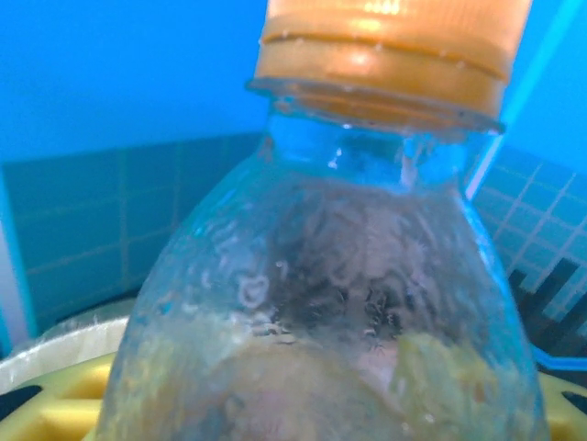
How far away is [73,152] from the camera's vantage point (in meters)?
0.182

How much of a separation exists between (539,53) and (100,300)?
526 mm

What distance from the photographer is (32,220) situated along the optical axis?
0.602 feet

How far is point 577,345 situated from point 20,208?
2.052 ft

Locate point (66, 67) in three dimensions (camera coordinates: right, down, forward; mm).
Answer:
(-104, -70, 162)

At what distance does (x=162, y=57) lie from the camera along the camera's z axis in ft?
0.633

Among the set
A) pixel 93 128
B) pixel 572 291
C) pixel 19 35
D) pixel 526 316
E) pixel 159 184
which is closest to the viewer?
pixel 19 35

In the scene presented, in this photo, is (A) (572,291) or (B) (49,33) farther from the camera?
(A) (572,291)

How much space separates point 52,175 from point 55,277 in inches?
2.58

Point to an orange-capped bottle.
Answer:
(321, 276)

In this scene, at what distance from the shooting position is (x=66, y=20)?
0.504 feet

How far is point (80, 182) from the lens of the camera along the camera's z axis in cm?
19.3

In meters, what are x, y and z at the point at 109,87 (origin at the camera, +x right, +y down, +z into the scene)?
(-0.094, -0.067, 0.180)

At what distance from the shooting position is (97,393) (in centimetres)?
7.0

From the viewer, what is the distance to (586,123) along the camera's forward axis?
414 millimetres

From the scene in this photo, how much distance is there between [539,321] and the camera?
0.500m

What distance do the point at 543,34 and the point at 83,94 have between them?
487 mm

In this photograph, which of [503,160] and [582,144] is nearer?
[582,144]
